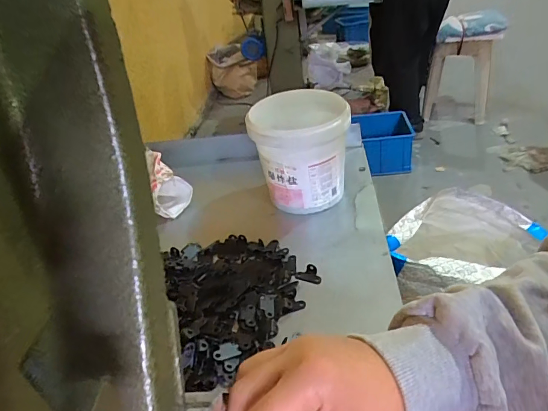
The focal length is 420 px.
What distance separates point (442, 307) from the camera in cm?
26.7

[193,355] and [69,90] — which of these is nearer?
[69,90]

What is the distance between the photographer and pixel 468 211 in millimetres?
910

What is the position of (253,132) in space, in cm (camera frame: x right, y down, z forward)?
(-2.3, -8.5, 49.0)

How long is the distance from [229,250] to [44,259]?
0.377 m

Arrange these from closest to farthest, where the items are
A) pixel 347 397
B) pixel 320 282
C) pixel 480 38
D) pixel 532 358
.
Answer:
pixel 347 397, pixel 532 358, pixel 320 282, pixel 480 38

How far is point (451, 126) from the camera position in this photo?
242.0cm

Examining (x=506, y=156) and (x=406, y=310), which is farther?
(x=506, y=156)

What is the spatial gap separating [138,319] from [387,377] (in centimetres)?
16.2

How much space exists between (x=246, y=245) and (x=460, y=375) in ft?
0.952

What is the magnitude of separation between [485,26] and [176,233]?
6.969ft

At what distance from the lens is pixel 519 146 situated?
2065 mm

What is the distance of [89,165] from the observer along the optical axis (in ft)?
0.393

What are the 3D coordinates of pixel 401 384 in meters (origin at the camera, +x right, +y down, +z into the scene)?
(0.072, 0.101, 0.231)

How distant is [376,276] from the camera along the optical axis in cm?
43.6

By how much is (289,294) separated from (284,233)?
10.8cm

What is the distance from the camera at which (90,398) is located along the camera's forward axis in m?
0.096

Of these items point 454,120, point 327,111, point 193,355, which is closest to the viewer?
point 193,355

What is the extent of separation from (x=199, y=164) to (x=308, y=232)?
25.0 centimetres

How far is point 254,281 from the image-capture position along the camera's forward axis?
0.447 m

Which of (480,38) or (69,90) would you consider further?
(480,38)

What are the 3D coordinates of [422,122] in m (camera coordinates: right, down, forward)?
(0.865, -0.483, 2.389)

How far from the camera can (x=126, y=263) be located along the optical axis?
121 millimetres
